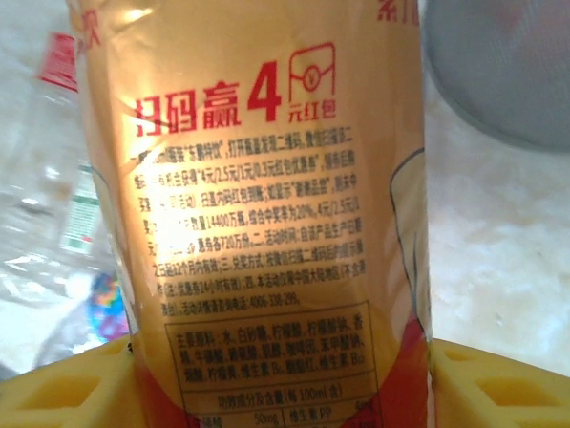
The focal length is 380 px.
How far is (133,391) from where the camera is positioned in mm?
68

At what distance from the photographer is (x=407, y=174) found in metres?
0.061

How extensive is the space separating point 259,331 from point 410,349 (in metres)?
0.026

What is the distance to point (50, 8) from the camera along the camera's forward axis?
0.422 m

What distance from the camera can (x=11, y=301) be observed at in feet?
1.265

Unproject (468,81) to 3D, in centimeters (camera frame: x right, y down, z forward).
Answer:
(12.9, -9.3, 25.9)

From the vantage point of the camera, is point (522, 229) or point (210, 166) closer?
point (210, 166)

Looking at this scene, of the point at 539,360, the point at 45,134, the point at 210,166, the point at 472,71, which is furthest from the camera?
the point at 45,134

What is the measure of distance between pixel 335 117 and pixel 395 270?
0.026m

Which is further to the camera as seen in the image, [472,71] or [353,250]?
[472,71]

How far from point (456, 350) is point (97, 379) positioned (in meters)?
0.073

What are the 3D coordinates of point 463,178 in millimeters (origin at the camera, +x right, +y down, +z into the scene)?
(144, -29, 299)

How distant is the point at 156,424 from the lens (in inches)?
2.73

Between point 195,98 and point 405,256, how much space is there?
41 mm

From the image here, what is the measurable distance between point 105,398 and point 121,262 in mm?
23

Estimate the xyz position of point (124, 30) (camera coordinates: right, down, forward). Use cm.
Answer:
(-2.4, -2.8, 5.7)

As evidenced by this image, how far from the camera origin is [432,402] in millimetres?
75

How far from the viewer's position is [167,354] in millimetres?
61

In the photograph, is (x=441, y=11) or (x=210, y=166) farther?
(x=441, y=11)

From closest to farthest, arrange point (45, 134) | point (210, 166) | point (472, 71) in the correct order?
1. point (210, 166)
2. point (472, 71)
3. point (45, 134)

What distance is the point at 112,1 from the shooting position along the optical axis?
0.186ft

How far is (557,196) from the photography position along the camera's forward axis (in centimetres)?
28.1

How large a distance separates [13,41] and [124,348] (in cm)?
49.7
